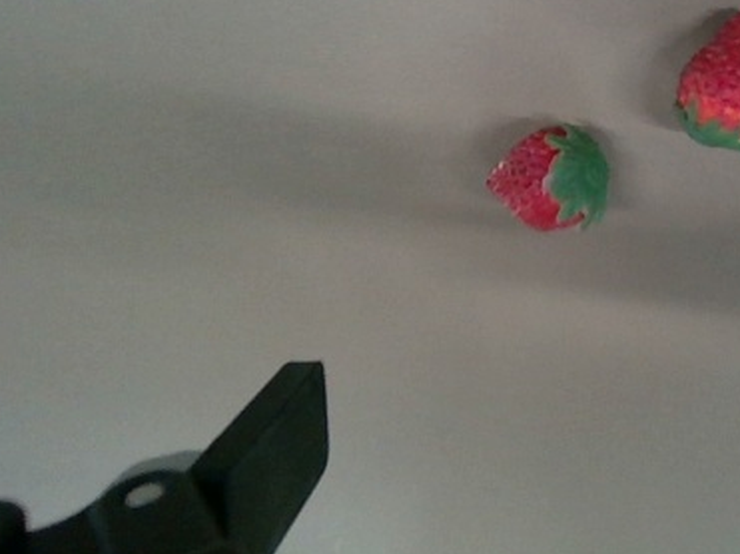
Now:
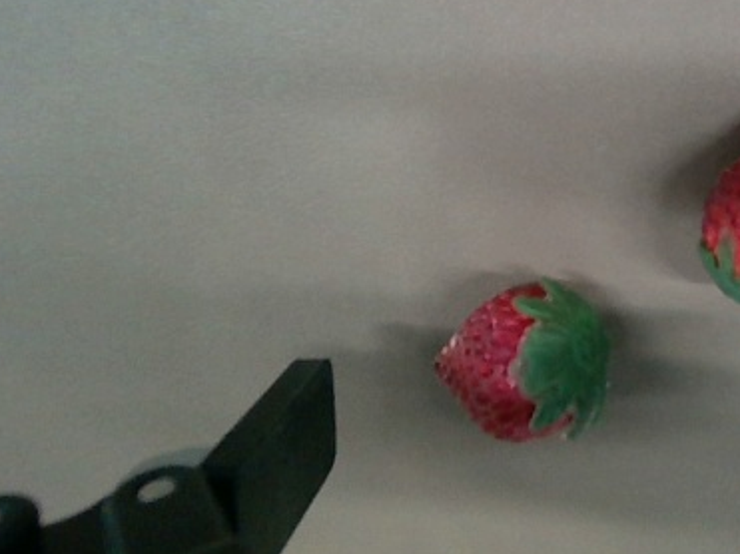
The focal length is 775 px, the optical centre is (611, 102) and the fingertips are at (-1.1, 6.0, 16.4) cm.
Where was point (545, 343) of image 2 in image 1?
[567, 167]
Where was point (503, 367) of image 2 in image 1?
[538, 181]
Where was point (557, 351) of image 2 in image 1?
[575, 173]
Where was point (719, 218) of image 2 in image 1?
[688, 86]
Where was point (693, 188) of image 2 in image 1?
[671, 61]
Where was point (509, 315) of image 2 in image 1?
[542, 147]
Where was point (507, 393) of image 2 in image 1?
[541, 198]
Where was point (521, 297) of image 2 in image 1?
[550, 135]
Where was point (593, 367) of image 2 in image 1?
[598, 183]
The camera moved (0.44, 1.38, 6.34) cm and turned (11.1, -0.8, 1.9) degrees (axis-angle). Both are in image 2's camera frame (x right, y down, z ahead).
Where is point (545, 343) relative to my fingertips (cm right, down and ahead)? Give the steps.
In image 1: (567, 167)
Lens distortion: small
With the camera's turn undone = (567, 167) rotated by (-11.1, 0.8, -1.9) degrees = (581, 324)
Shift in x = 581 - 545 = 36 px
Pixels from centre = 581 - 611 = -30 px
Depth = (focal length × move right - pixels from centre × move ahead) / shift = (775 × 0.44 - (-30) × 6.34) / 36 = (341 - (-190.2)) / 36 = 531.2 / 36 = 14.8 cm
Right of the camera = (x - centre x) × depth / focal length = (545 - 611) × 14.8 / 775 = -1.3 cm
Down from the camera = (y - centre y) × depth / focal length = (343 - 102) × 14.8 / 775 = 4.6 cm
From the fingertips = (right, down, depth) - fingertips = (-1.3, 4.6, 14.8) - (-1.1, 6.0, 16.4) = (-0.2, -1.4, -1.6) cm
Would closing now pinch that exact spot? maybe
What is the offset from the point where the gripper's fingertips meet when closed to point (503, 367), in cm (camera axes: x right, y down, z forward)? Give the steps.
In image 1: (538, 181)
Lens distortion: small
With the camera's turn undone = (538, 181) rotated by (-11.1, 0.8, -1.9) degrees = (552, 340)
Shift in x = 552 - 503 = 49 px
Pixels from centre = 552 - 611 = -59 px
Depth = (focal length × move right - pixels from centre × move ahead) / shift = (775 × 0.44 - (-59) × 6.34) / 49 = (341 - (-374.06)) / 49 = 715.06 / 49 = 14.6 cm
Right of the camera = (x - centre x) × depth / focal length = (503 - 611) × 14.6 / 775 = -2.0 cm
Down from the camera = (y - centre y) × depth / focal length = (367 - 102) × 14.6 / 775 = 5.0 cm
From the fingertips = (right, down, depth) - fingertips = (-2.0, 5.0, 14.6) - (-1.1, 6.0, 16.4) = (-0.9, -1.0, -1.8) cm
Would closing now pinch that exact spot? maybe
